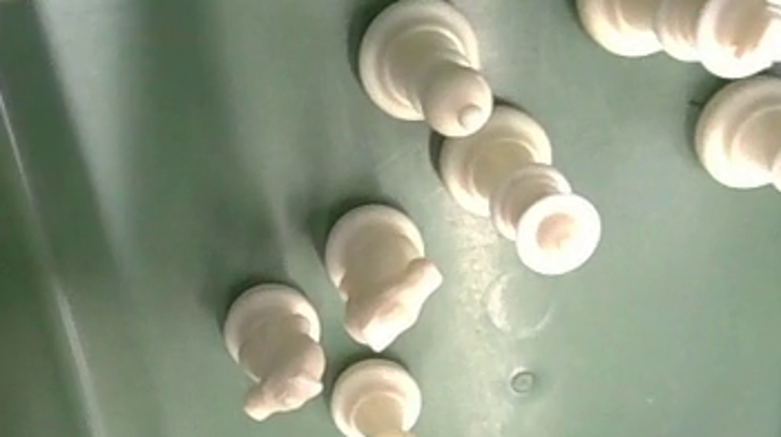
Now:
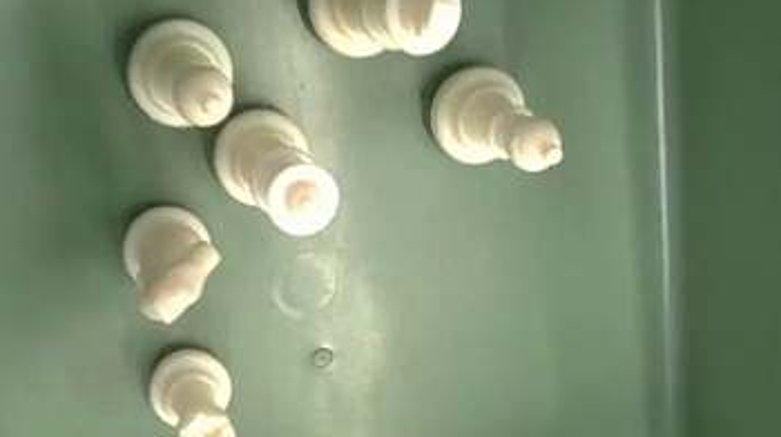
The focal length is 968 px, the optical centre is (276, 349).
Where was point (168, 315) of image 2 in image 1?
[378, 341]
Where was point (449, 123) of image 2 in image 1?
[721, 139]
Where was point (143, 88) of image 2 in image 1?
[377, 74]
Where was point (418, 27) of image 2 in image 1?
[740, 46]
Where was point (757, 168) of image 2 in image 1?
out of view
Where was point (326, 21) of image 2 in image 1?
[599, 11]
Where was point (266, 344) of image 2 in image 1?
[465, 362]
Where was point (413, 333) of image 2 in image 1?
[629, 364]
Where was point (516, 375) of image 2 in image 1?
[735, 420]
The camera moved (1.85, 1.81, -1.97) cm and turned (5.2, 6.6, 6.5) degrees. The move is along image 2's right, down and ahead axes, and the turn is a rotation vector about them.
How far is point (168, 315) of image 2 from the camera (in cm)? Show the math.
Same point in image 1: (378, 341)
Lens distortion: small
Without the rotation = (378, 341) rotated by (-5.2, -6.6, -6.5) degrees = (270, 424)
Parallax in y = 424 - 315 = 109 px
Pixels from centre = 424 - 349 = 75 px
Depth = (focal length * move down - pixels from centre * move ahead) / parallax = (968 * 1.81 - 75 * (-1.97)) / 109 = (1752.08 - (-147.75)) / 109 = 1899.83 / 109 = 17.4 cm
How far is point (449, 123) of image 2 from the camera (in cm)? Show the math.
Same point in image 1: (721, 139)
Lens distortion: small
Without the rotation = (721, 139) rotated by (-5.2, -6.6, -6.5) degrees = (566, 197)
Parallax in x = 566 - 449 = 117 px
Pixels from centre = 566 - 276 = 290 px
Depth = (focal length * move right - pixels from centre * move ahead) / parallax = (968 * 1.85 - 290 * (-1.97)) / 117 = (1790.8 - (-571.3)) / 117 = 2362.1 / 117 = 20.2 cm
